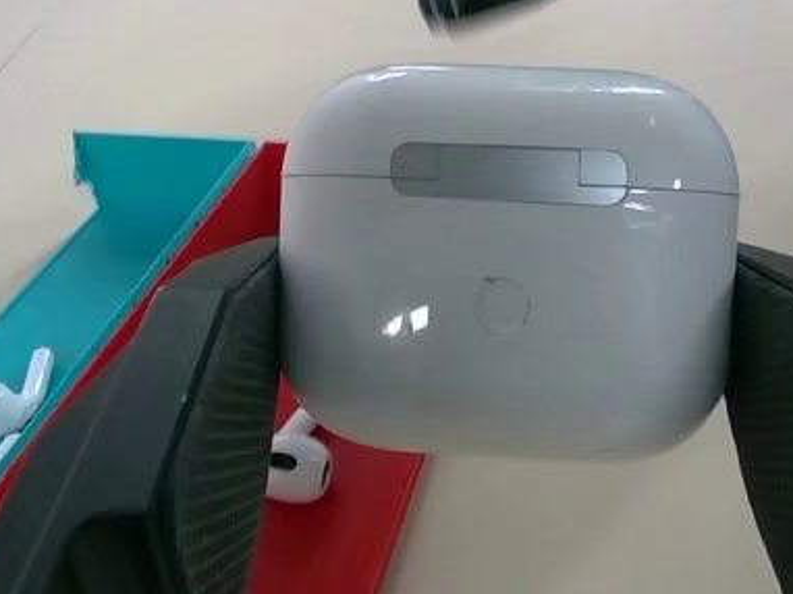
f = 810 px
Estimate the white case's real width, not how big it looks in the image.
Answer:
5.2 centimetres
